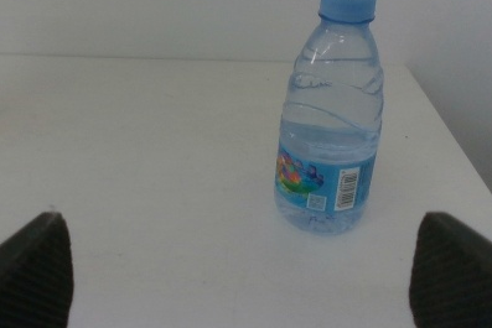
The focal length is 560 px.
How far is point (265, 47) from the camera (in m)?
0.640
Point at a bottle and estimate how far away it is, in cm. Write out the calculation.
Position in the image: (330, 128)
Edge pixels: (287, 99), (381, 116)
Span in pixels = sqrt((381 - 287)^2 + (116 - 99)^2) = 96 px
True span: about 5.9 cm
Depth = focal length * true span / span in pixels = 560 * 5.9 / 96 = 34.4 cm
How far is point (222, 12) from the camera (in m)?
0.621
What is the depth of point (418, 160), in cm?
46.7
